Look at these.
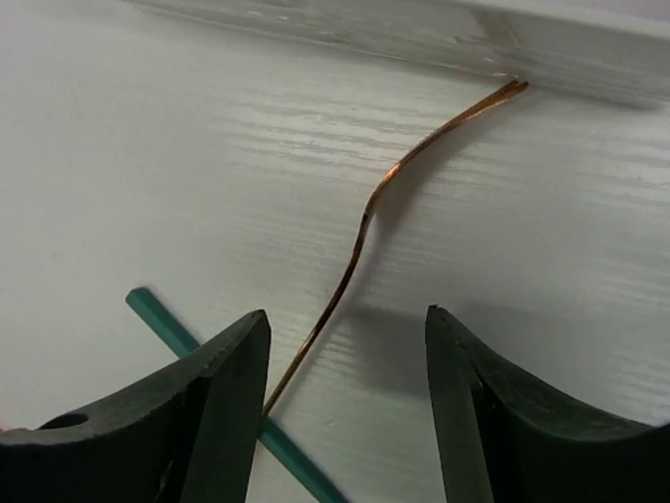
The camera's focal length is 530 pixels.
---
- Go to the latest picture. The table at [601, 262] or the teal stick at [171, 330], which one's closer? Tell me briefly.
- The nearer one is the table.
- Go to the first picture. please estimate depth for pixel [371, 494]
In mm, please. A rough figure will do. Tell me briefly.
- Roughly 173 millimeters from the viewpoint.
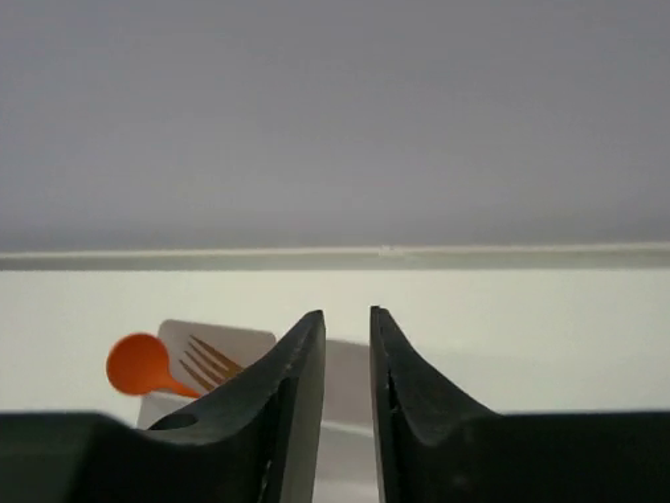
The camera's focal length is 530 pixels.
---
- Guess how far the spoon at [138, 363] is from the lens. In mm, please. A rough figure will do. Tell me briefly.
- I'd estimate 352 millimeters.
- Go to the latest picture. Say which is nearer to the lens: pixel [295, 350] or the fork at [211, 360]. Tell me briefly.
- The closer one is pixel [295, 350].
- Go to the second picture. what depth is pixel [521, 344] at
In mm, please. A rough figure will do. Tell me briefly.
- 440 millimeters or so.
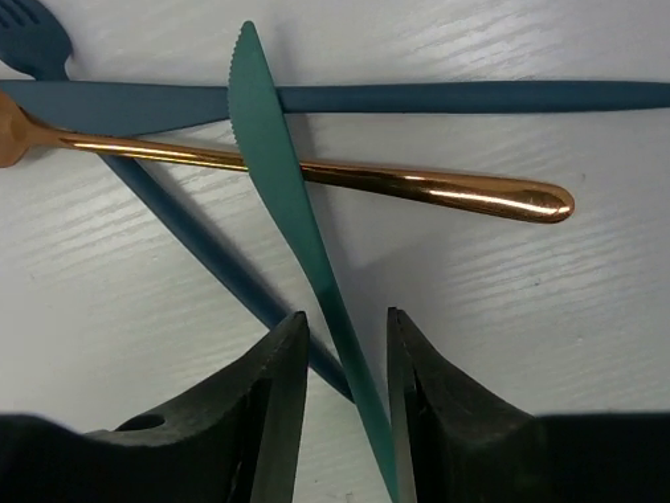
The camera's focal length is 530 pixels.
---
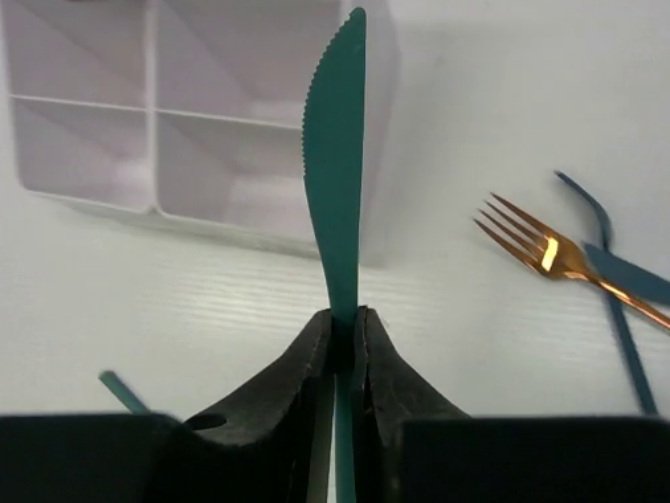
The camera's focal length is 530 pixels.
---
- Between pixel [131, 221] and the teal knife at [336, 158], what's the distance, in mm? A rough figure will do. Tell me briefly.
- It's about 258 millimeters.
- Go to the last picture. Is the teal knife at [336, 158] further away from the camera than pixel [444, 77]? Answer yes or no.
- no
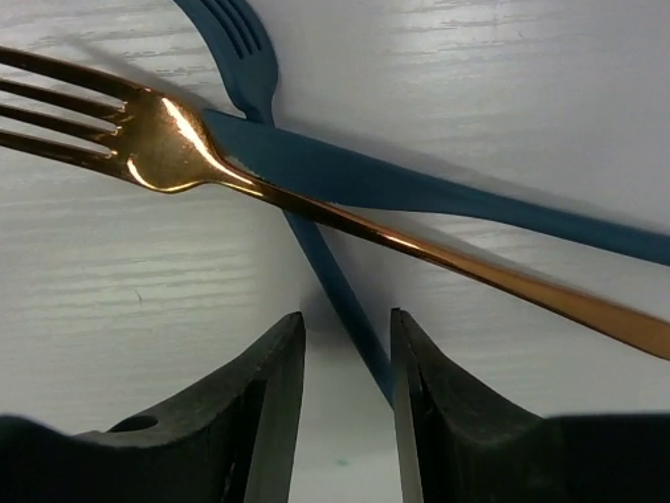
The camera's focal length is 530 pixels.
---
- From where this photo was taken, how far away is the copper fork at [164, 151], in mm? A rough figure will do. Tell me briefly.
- It's about 133 millimeters away.
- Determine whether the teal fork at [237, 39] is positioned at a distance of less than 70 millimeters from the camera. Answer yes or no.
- no
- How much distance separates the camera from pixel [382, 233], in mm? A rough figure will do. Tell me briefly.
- Roughly 142 millimeters.
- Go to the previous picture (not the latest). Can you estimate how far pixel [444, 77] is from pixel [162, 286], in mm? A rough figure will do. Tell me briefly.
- Estimated: 221 millimeters.
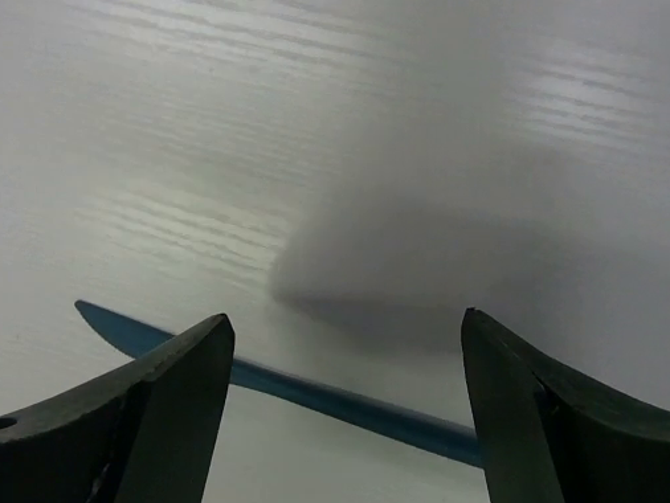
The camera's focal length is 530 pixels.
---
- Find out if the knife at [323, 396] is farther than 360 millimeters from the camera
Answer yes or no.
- no
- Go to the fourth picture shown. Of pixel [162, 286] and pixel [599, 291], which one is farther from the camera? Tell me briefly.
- The more distant is pixel [162, 286].
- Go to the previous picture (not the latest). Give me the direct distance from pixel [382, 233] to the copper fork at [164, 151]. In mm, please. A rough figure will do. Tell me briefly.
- Straight line: 59 millimeters.
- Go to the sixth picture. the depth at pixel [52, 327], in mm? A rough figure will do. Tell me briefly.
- Close to 207 millimeters.
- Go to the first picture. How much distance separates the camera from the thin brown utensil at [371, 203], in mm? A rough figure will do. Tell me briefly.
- The camera is 160 millimeters from the thin brown utensil at [371, 203].
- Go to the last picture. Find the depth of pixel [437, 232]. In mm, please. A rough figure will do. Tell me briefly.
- It's 157 millimeters away.
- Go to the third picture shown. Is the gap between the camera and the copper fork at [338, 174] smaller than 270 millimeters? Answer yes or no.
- yes
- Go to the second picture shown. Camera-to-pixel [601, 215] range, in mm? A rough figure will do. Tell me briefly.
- That's 472 millimeters.
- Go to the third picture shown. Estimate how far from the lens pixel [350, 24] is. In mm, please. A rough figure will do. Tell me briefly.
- Roughly 142 millimeters from the viewpoint.
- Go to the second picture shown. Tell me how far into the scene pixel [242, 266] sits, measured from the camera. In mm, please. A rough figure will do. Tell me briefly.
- Looks like 581 millimeters.
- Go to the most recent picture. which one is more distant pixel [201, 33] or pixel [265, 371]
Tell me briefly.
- The farther one is pixel [265, 371].
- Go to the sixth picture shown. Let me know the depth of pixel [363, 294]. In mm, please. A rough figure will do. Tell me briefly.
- Depth: 169 millimeters.
